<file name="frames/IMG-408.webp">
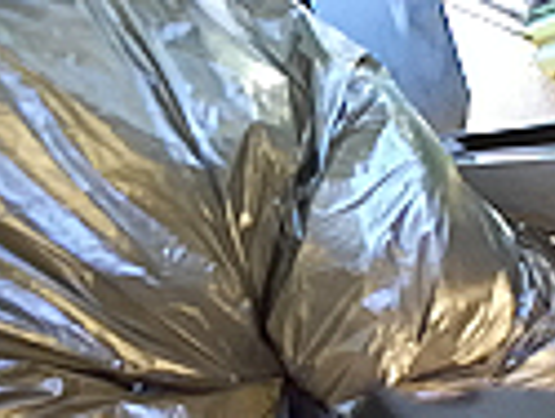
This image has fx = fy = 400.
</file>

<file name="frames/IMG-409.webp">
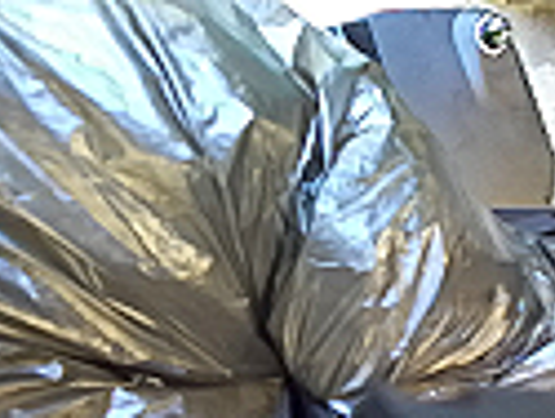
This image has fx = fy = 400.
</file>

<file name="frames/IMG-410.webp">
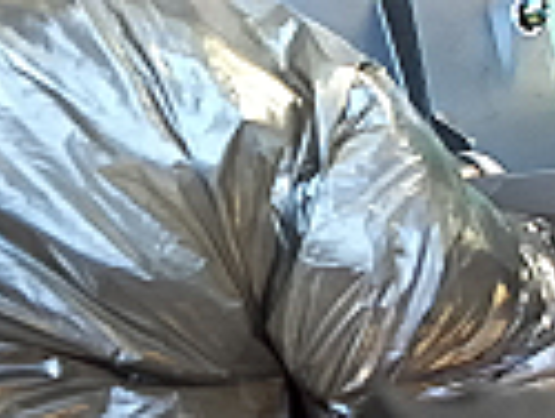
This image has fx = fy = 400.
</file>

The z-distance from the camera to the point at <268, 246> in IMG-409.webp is 12.8 cm.
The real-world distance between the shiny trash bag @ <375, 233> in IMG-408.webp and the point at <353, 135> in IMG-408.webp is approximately 3.3 cm.
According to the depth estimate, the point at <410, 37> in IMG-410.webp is 49.9 cm from the camera.
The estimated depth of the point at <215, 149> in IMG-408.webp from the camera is 12.4 cm.
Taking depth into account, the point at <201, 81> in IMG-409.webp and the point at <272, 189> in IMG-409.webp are 4.3 cm apart.
